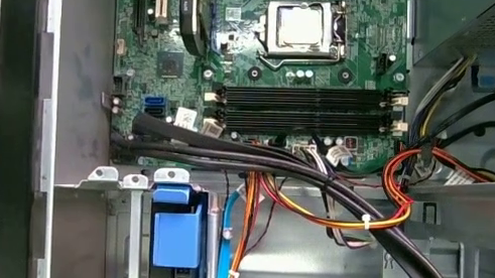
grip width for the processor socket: 4.6 cm
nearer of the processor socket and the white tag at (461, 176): the white tag
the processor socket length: 6.9 cm
